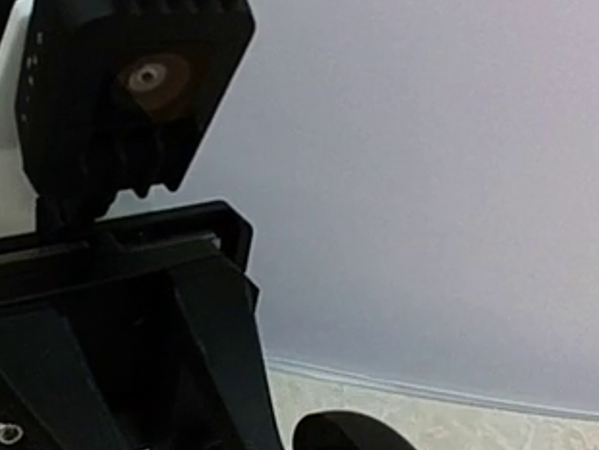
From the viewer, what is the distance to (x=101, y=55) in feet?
0.32

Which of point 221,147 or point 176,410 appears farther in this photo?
point 221,147

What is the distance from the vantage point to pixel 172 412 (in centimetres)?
16.1

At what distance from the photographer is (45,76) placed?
0.10 meters

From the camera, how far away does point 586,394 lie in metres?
0.63

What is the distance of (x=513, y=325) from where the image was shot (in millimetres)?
585

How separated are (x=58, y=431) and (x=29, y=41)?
7.3cm

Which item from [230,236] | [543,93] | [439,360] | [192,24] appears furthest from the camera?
[439,360]

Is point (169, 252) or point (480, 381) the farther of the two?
point (480, 381)

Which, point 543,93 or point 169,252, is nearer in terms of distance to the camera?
point 169,252

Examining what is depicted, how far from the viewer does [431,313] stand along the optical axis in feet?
1.91

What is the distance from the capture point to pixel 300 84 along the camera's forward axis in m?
0.48

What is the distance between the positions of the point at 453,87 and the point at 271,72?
13.4cm

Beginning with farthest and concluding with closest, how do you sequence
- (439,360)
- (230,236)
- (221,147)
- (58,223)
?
(439,360)
(221,147)
(230,236)
(58,223)

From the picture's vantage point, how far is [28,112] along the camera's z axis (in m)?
0.11

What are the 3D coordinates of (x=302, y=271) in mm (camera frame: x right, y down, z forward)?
(3, 40, 565)

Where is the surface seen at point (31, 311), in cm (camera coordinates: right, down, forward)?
(-5.6, 1.9, 13.1)

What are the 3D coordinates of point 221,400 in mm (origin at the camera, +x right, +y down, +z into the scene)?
(-16, 37, 134)

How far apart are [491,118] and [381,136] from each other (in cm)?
8.5

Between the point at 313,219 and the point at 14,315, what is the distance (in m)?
0.41

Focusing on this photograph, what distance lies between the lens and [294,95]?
1.577 feet

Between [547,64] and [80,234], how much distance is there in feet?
1.30

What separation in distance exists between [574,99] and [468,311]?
0.21 metres
